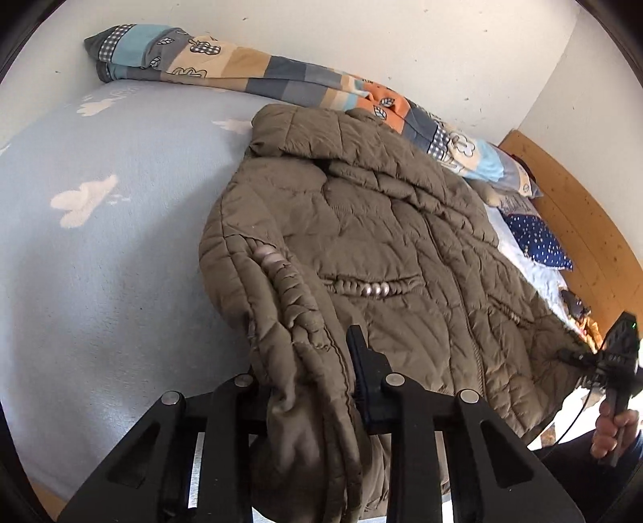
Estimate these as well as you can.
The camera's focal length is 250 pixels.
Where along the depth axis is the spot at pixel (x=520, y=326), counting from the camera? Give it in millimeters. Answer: 264 mm
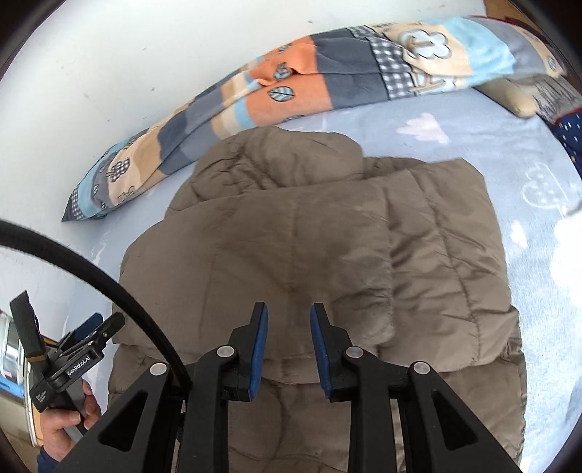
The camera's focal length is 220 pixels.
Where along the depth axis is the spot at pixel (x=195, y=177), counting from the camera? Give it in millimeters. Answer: 292 mm
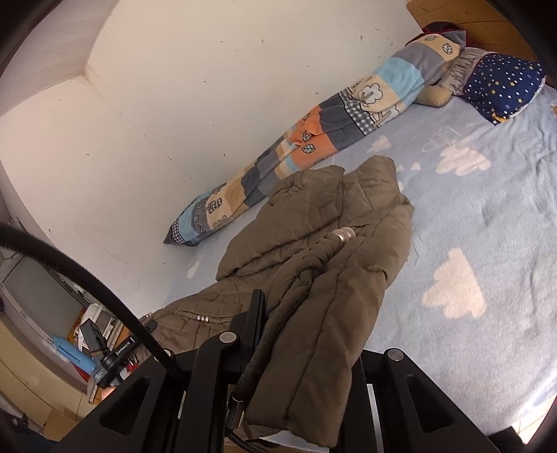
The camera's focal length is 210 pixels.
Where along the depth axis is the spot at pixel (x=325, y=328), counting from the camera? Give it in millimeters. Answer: 70 mm
